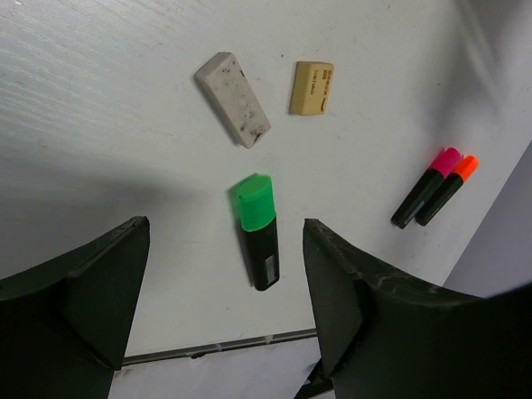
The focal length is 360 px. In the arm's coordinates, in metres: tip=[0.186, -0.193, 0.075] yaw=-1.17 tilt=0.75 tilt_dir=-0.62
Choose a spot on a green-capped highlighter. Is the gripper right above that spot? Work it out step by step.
Green-capped highlighter: pixel (255, 195)
Where the gripper would land: (156, 172)
Offset right in the picture ≈ 0.056 m
Offset up in the picture ≈ -0.027 m
Picture right, in the arm's axes = (cos(yaw), sin(yaw)) = (cos(-1.17), sin(-1.17)) = (0.390, -0.921)
Picture up, in the arm's axes = (-sin(yaw), cos(yaw)) = (0.921, 0.390)
Move = offset right · picture right + offset up · picture up = 0.056 · (0.390, -0.921) + (-0.027) · (0.921, 0.390) = (-0.003, -0.062) m
Target = tip + move = (0.186, -0.193) + (-0.003, -0.062) = (0.183, -0.255) m
Distance to move = √((-0.003)² + (-0.062)²) = 0.062 m
Lined up (within 0.02 m)? 0.062 ≥ 0.02, so no
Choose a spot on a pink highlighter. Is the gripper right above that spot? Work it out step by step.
Pink highlighter: pixel (445, 162)
Where the gripper would land: (156, 172)
Offset right in the picture ≈ 0.329 m
Offset up in the picture ≈ -0.083 m (measured in the arm's xy plane; from this camera angle, the point appears above the landing spot)
Picture right, in the arm's axes = (cos(yaw), sin(yaw)) = (cos(-1.17), sin(-1.17)) = (0.390, -0.921)
Picture up, in the arm's axes = (-sin(yaw), cos(yaw)) = (0.921, 0.390)
Move = offset right · picture right + offset up · picture up = 0.329 · (0.390, -0.921) + (-0.083) · (0.921, 0.390) = (0.052, -0.335) m
Target = tip + move = (0.186, -0.193) + (0.052, -0.335) = (0.238, -0.528) m
Distance to move = √(0.052² + (-0.335)²) = 0.339 m
Lined up (within 0.02 m)? 0.339 ≥ 0.02, so no
